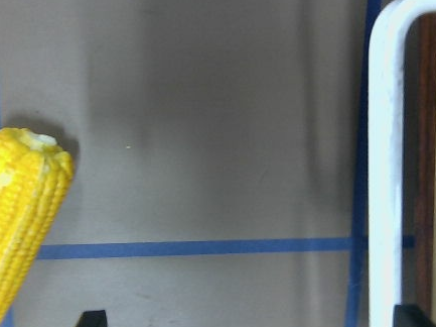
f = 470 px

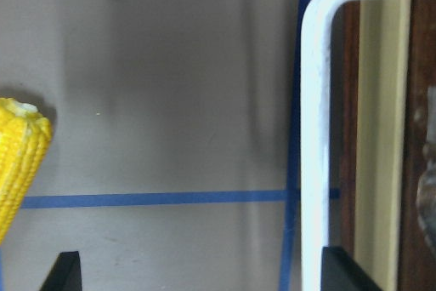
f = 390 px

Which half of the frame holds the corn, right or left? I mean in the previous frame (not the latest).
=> Left.
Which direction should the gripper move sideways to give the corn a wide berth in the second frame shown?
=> Right.
